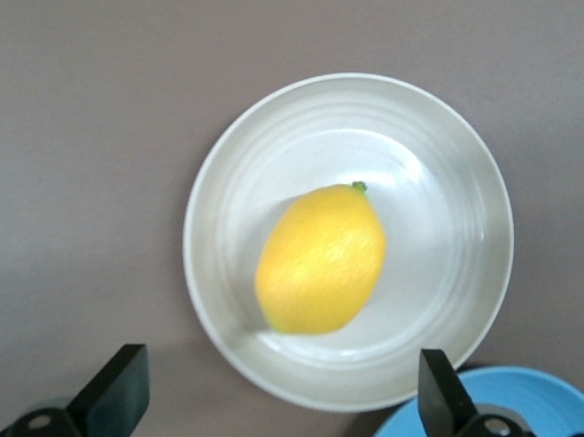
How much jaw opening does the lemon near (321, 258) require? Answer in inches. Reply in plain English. Somewhere near 2.5 inches.
